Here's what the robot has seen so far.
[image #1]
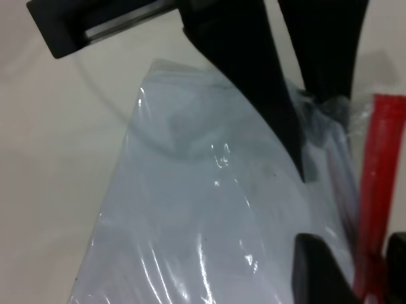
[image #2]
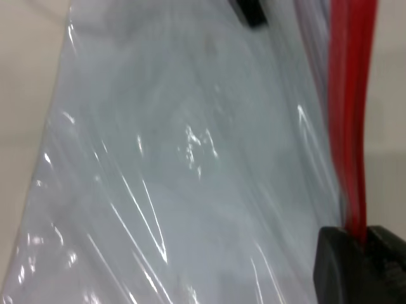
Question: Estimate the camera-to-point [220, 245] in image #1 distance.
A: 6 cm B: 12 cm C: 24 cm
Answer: C: 24 cm

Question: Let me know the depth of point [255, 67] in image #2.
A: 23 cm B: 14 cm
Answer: A: 23 cm

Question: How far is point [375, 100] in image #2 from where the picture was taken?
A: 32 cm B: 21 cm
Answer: B: 21 cm

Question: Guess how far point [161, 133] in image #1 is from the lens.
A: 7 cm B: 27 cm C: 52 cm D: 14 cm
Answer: B: 27 cm

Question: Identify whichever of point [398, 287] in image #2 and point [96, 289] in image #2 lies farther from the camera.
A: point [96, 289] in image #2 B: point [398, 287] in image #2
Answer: A: point [96, 289] in image #2

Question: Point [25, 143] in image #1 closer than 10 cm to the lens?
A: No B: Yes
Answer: A: No

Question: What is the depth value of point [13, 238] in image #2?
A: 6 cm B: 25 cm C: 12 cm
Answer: B: 25 cm

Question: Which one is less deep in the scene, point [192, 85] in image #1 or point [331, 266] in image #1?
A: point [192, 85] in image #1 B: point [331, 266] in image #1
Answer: B: point [331, 266] in image #1

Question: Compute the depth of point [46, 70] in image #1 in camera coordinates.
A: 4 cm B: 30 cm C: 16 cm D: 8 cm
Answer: B: 30 cm

